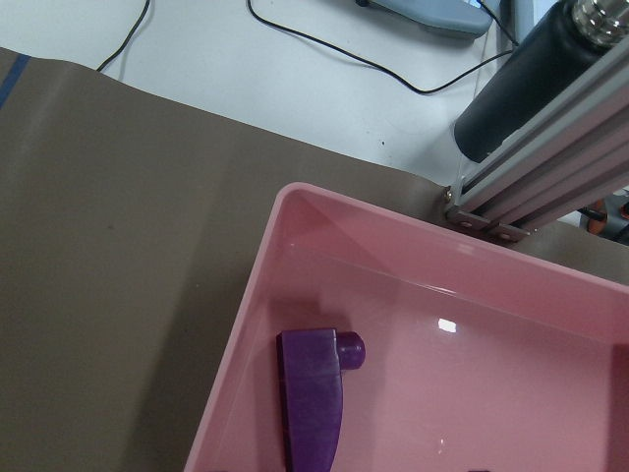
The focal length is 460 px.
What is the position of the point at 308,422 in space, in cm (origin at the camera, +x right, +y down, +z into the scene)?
(-0.4, 11.8, 29.4)

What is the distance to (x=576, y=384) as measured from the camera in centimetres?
35.5

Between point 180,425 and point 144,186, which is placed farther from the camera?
point 144,186

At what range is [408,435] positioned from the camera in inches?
12.97

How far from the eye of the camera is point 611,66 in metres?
0.210

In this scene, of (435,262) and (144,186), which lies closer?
(435,262)

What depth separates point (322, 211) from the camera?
0.936 ft

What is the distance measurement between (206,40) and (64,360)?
374mm

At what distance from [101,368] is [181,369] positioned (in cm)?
5.4

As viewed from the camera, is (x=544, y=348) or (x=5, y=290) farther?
(x=544, y=348)

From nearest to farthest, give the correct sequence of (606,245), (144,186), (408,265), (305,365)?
(305,365)
(408,265)
(144,186)
(606,245)

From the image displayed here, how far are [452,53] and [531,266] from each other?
1.251 ft

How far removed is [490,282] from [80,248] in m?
0.296

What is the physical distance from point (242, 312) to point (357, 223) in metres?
0.094

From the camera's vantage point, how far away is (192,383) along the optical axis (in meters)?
0.322

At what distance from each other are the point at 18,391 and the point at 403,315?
27.6 cm

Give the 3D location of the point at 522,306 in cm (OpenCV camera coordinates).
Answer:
(15.5, 5.0, 34.1)

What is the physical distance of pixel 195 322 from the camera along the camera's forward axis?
0.333 m

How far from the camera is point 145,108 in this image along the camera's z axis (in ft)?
1.224

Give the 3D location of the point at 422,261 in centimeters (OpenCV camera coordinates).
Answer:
(7.3, 1.5, 31.3)

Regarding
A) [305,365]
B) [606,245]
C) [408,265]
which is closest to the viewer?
[305,365]

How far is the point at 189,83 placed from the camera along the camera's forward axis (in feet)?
1.646

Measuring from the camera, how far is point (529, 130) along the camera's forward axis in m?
0.272
